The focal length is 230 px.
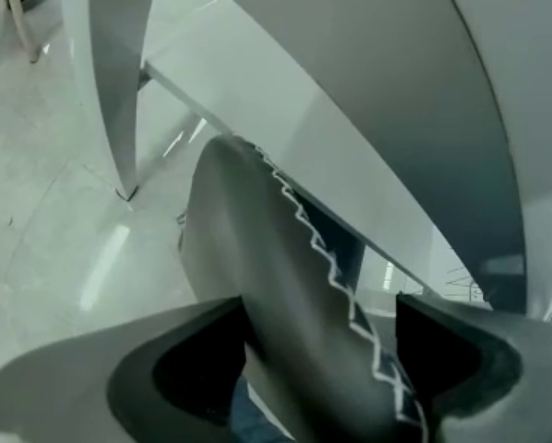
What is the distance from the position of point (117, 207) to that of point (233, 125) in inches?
23.41

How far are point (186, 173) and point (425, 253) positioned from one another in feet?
2.319

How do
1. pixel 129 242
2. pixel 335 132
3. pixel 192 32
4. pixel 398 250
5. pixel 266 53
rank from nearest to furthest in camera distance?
pixel 192 32, pixel 266 53, pixel 335 132, pixel 398 250, pixel 129 242

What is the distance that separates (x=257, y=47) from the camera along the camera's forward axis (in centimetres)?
21.5

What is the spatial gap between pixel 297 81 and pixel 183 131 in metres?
0.596

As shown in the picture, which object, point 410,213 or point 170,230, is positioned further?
point 170,230

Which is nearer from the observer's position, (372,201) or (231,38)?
(231,38)

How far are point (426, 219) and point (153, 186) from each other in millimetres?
743

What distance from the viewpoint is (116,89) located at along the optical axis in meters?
0.154

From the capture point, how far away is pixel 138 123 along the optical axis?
64.1 centimetres

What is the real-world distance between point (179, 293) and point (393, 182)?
0.677m

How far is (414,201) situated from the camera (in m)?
0.376

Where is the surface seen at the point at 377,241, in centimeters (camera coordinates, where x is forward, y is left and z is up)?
(30.1, -14.2, -3.1)

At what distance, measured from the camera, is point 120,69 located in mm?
136

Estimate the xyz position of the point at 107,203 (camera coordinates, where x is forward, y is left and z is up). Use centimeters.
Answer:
(60.0, 49.0, 3.8)

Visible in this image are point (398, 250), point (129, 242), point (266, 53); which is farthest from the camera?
point (129, 242)

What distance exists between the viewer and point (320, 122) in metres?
0.258

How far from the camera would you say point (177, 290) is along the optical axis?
0.694 meters

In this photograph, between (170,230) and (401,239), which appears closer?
(401,239)

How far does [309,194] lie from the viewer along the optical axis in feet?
0.798

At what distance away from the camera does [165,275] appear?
0.678m

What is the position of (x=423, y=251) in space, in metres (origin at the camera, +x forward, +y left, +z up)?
(0.383, -0.282, -0.066)

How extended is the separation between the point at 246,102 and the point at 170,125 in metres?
0.615
